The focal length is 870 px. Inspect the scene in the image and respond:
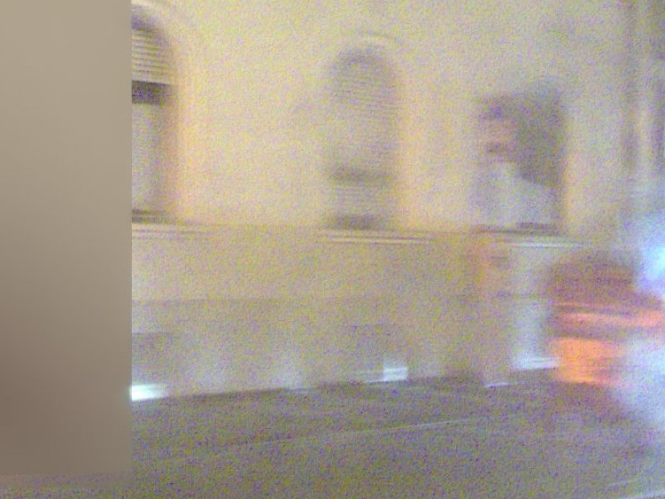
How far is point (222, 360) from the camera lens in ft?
28.2

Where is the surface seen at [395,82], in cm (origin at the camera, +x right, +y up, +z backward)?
(71, 186, -1024)

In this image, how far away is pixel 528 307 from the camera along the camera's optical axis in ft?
36.9

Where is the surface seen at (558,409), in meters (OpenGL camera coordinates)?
(1.80, -1.25, -7.31)

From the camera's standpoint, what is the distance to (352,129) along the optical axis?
1003 cm

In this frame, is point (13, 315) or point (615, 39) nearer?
point (13, 315)

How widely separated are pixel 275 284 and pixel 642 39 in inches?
266

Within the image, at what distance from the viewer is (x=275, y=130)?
29.6ft

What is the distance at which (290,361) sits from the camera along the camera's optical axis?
905 centimetres

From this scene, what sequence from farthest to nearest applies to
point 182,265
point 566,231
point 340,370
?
1. point 566,231
2. point 340,370
3. point 182,265

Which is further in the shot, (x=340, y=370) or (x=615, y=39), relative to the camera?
(x=615, y=39)

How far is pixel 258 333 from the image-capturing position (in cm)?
882

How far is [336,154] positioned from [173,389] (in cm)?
323

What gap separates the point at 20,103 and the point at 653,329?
5411mm

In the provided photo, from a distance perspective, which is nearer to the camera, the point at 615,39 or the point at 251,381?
the point at 251,381

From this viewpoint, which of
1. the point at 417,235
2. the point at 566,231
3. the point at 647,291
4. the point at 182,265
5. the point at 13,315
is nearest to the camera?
the point at 647,291

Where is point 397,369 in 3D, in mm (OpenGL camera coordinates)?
(703, -1279, -9889)

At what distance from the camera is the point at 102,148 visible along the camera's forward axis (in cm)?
832

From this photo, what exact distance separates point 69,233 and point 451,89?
4997 millimetres

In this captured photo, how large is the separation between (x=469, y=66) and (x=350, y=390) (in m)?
4.01

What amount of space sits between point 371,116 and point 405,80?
0.57 m

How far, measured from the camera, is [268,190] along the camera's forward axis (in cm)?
899

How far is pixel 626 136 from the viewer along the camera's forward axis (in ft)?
40.5
